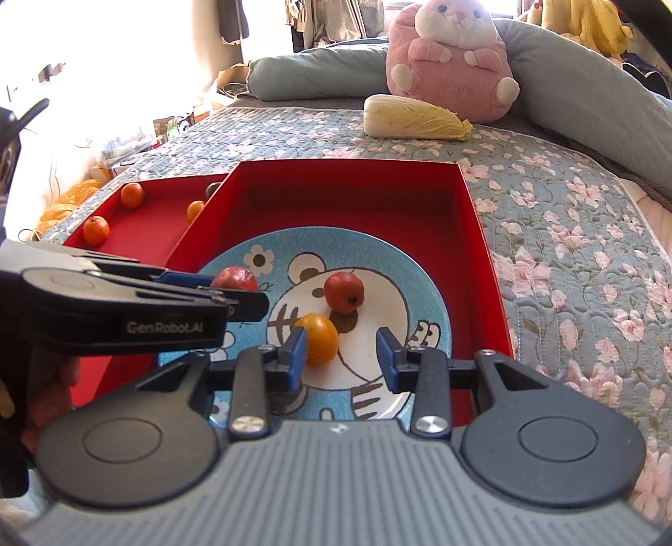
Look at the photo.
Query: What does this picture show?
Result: A robot gripper reaches over a blue cartoon plate holding small round fruits in a red tray, on a bed with a floral cover.
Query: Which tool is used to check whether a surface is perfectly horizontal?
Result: A spirit level
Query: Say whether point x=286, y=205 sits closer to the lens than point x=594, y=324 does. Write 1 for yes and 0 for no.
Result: 0
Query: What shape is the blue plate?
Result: The blue plate is round.
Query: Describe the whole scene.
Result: Two black grippers, one marked GenRobot.AI, are held over red trays resting on a floral quilt. Small red and orange fruits lie on a blue cartoon plate and in the trays. Behind them are a pink plush toy, a pale yellow-green cabbage-like object and grey-blue cushions.
